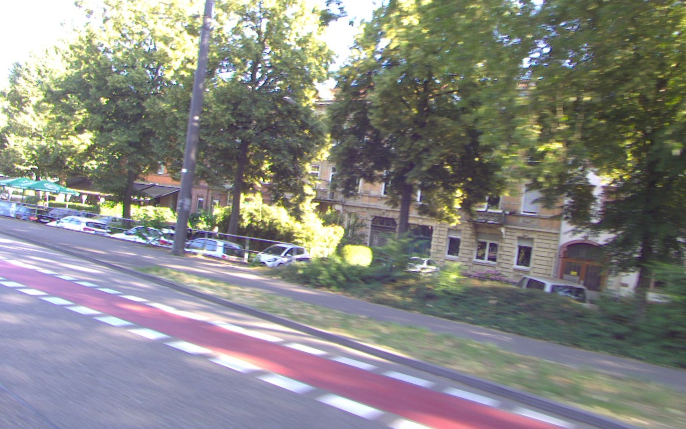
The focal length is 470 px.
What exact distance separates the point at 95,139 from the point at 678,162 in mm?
28719

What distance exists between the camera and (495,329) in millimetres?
8637

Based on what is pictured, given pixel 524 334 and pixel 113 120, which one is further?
pixel 113 120

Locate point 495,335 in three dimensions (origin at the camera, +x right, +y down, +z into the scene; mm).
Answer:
(2699, 2064, 8044)

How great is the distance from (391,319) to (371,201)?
29963mm

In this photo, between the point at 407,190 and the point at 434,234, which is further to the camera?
the point at 434,234

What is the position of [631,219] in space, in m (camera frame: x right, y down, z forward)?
(9.83, 0.16, 15.43)

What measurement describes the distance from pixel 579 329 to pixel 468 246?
25.9 meters

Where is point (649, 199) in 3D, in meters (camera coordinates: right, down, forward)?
(10.84, -0.52, 15.99)

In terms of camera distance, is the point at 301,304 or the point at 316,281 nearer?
the point at 301,304

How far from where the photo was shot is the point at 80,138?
1084 inches

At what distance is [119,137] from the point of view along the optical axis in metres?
29.1

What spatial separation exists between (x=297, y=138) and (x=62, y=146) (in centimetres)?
1371

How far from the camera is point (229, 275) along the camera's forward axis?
12318mm

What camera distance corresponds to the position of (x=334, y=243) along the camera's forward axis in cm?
3427

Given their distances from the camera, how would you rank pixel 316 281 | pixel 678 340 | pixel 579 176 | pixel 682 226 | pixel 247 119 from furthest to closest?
1. pixel 247 119
2. pixel 579 176
3. pixel 682 226
4. pixel 316 281
5. pixel 678 340

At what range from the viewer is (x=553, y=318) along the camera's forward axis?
8506 millimetres

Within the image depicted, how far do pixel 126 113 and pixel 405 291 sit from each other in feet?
87.1

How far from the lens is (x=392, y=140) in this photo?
2051cm

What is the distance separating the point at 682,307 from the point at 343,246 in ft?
101

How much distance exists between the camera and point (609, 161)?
46.1 ft

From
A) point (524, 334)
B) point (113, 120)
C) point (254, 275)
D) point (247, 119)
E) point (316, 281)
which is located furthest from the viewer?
point (113, 120)

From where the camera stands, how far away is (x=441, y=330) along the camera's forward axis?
799 centimetres
